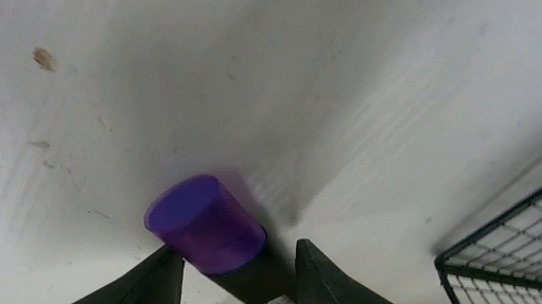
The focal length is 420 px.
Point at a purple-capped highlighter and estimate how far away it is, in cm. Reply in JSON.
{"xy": [198, 218], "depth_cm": 12.2}
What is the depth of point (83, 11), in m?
0.088
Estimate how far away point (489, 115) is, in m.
0.137
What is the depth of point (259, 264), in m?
0.146
